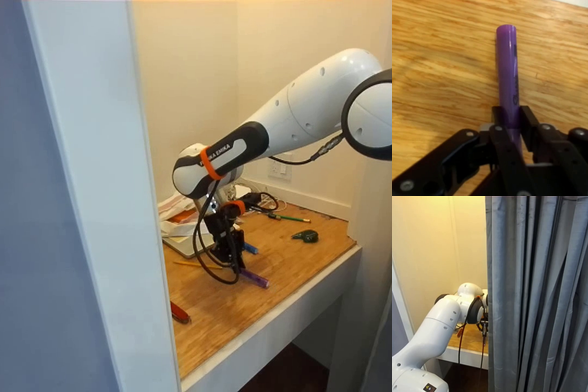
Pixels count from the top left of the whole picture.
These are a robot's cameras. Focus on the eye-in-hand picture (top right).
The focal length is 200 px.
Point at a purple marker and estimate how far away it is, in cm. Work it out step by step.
Position in the image: (508, 73)
Edges: (498, 88), (518, 87)
Apparent span = sqrt((518 - 498)**2 + (88 - 87)**2) = 20 px
Physical span ~ 1.7 cm
Distance from the camera = focal length * physical span / apparent span = 200 * 1.7 / 20 = 17.0 cm
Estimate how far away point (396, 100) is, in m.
0.186
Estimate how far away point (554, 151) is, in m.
0.098
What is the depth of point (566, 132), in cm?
18.9
